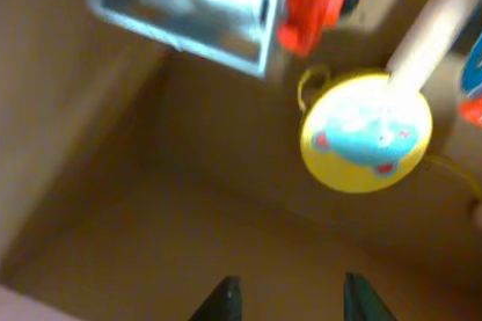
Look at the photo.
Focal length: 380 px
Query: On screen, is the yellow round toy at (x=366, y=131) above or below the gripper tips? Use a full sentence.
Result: The yellow round toy at (x=366, y=131) appears above the gripper tips in the image.
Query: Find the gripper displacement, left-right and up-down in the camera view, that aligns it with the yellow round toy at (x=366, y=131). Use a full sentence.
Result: Before approaching the yellow round toy at (x=366, y=131), the arm must first move 3.1 cm right and 2.3 cm up.
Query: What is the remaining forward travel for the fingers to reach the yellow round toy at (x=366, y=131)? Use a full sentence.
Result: The yellow round toy at (x=366, y=131) lies ahead of the gripper tips, along the gripper axis, by 5.8 cm.
